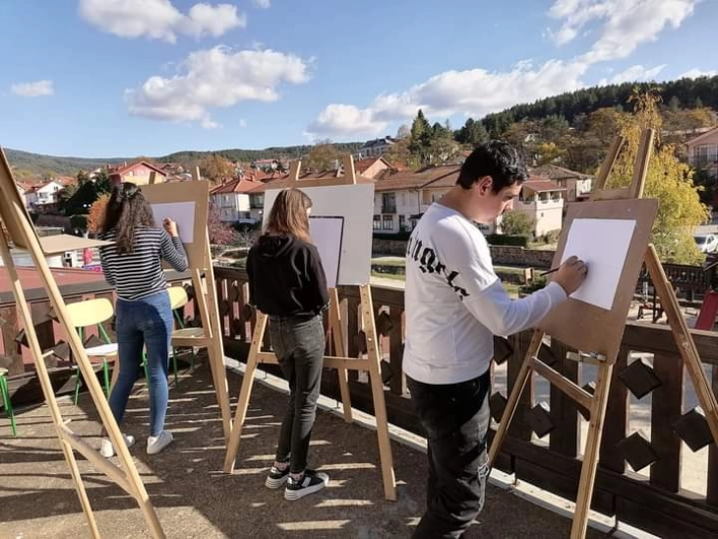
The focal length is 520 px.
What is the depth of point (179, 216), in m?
3.346
